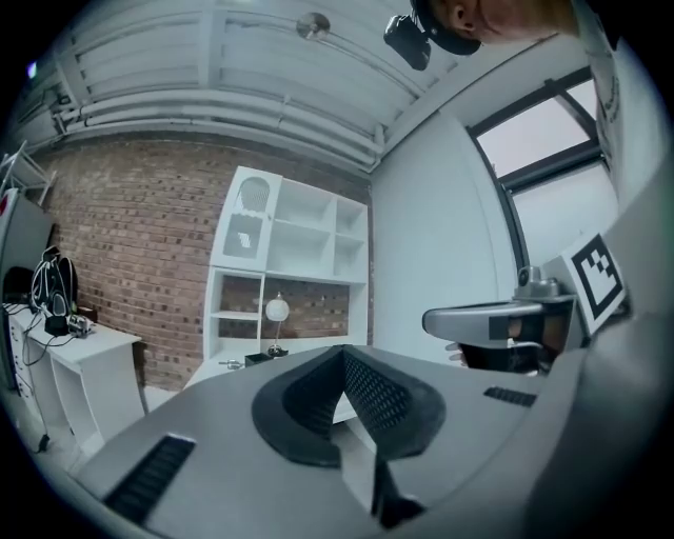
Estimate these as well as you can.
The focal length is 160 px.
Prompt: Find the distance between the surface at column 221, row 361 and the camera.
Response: 64.3 centimeters

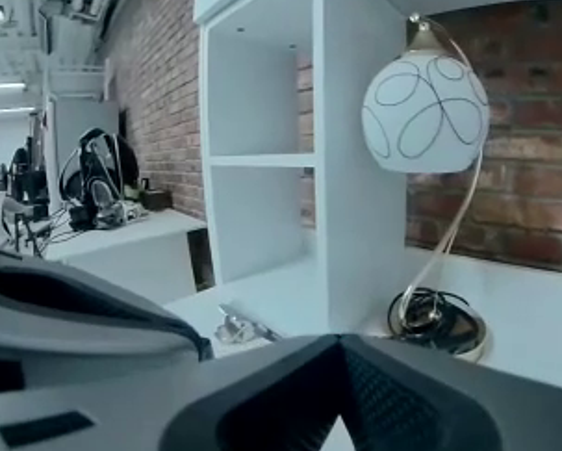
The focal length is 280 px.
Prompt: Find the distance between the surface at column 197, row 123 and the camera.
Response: 119.2 centimeters

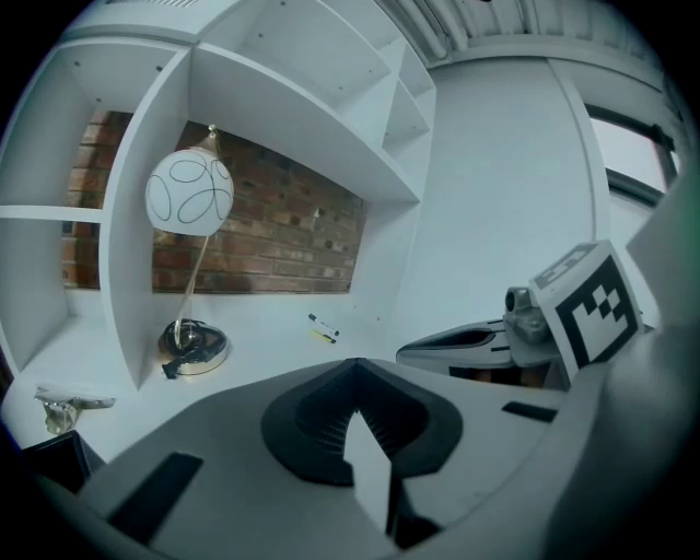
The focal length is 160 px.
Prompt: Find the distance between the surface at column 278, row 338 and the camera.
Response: 40.5 centimeters

